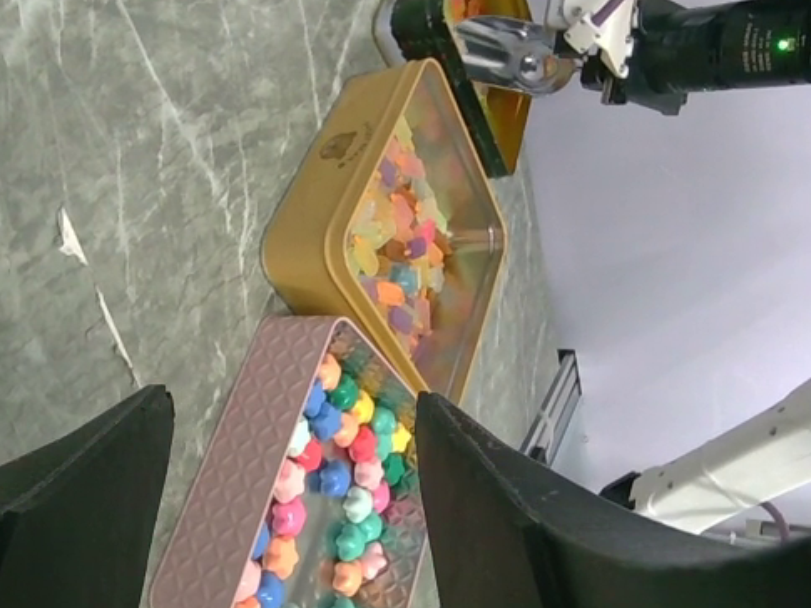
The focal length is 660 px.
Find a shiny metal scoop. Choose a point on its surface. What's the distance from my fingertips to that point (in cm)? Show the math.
Where the fingertips would meet: at (292, 404), depth ≈ 14.9 cm
Shiny metal scoop: at (509, 54), depth ≈ 55.5 cm
Forward = object depth - fingertip depth = 55.5 - 14.9 = 40.6 cm
Right of the fingertips ≈ 16.8 cm
Down from the fingertips ≈ -25.0 cm
Straight-line distance = √(forward² + right² + down²) = √(40.6² + 16.8² + (-25.0)²) = 50.6 cm
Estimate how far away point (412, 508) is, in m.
0.45
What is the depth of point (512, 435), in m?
0.71
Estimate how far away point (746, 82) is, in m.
0.43
